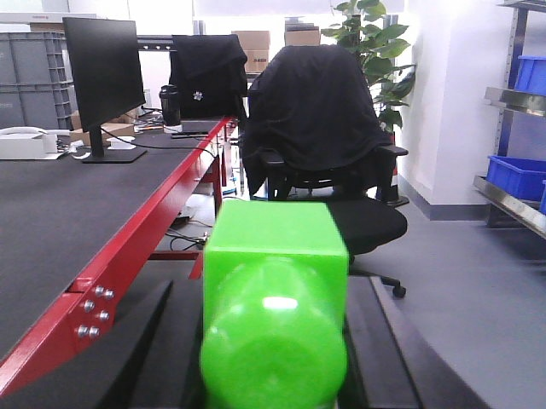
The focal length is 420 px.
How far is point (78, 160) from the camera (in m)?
1.487
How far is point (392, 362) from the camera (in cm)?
8.0
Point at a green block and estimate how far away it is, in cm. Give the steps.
Position in the image: (275, 244)
Edges: (202, 304), (345, 306)
Size in pixels = sqrt((345 - 202)^2 + (306 - 304)^2) = 143 px
Real size: about 3.0 cm
Distance = focal length * real size / size in pixels = 420 * 3.0 / 143 = 8.8 cm
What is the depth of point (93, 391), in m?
0.068
